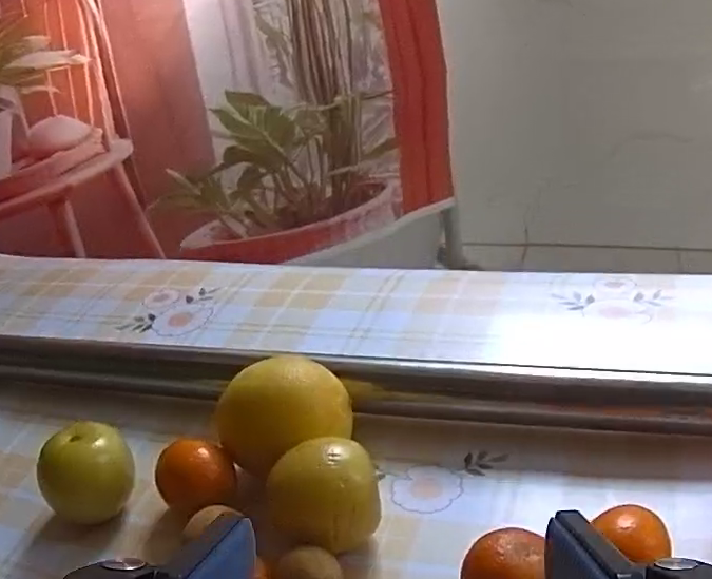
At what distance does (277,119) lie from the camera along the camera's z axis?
1110 mm

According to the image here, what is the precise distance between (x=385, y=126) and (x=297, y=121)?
146mm

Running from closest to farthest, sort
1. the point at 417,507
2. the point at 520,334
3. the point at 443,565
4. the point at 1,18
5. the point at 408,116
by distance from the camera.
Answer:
the point at 443,565 → the point at 417,507 → the point at 520,334 → the point at 1,18 → the point at 408,116

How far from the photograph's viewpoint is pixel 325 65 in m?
1.113

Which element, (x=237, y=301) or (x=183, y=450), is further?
(x=237, y=301)

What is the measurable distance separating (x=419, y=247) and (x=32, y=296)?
2.747 feet

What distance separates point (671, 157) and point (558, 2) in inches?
13.88

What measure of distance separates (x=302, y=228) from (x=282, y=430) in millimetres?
872

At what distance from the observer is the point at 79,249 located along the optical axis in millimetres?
1032

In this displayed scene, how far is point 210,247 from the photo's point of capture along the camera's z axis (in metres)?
1.142

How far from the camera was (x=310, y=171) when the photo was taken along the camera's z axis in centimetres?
116.4

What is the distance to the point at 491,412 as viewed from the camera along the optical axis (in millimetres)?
356

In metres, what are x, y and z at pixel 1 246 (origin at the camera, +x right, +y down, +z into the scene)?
(-0.472, -0.063, 0.978)

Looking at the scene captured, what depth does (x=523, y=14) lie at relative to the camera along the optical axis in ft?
4.270

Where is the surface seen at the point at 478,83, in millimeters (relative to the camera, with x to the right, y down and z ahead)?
(218, -375, 1389)

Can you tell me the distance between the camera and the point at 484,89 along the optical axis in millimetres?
1388

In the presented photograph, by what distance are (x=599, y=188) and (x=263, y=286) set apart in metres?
1.051

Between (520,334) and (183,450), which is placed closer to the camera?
(183,450)

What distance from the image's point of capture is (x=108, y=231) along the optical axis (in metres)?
1.046

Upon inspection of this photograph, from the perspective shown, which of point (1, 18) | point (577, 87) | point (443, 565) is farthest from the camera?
point (577, 87)

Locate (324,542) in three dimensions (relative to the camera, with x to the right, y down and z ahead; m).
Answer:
(-0.013, 0.099, 0.300)

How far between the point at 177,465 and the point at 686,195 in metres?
1.286

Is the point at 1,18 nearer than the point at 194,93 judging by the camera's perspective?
Yes
